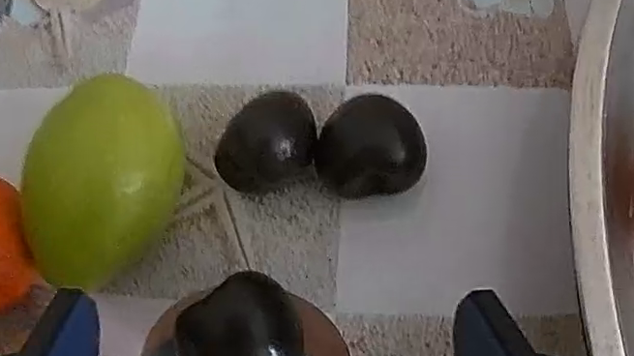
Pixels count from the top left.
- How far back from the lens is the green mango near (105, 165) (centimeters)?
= 12.9
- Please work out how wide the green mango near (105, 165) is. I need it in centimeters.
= 4.7
